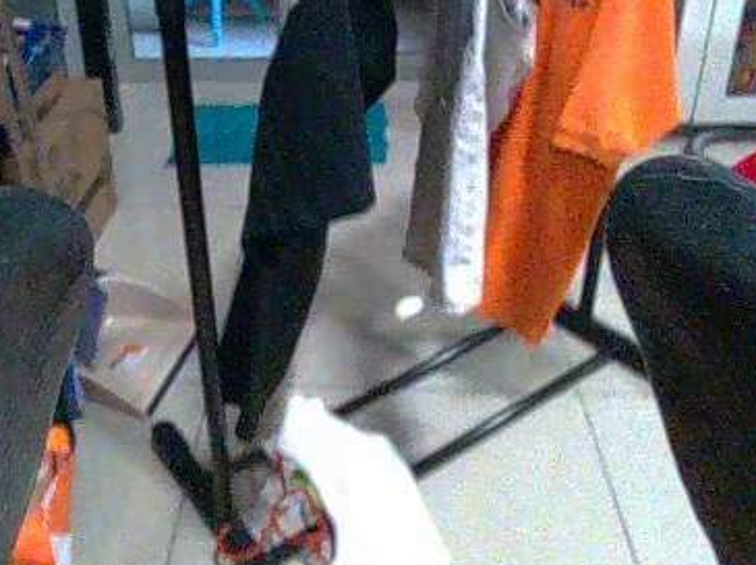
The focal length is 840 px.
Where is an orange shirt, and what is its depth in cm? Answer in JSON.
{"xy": [585, 61], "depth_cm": 83.3}
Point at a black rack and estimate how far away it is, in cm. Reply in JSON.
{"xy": [175, 81], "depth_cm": 75.0}
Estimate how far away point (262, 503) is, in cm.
103.0
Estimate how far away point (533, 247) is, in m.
1.027
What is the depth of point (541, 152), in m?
0.964
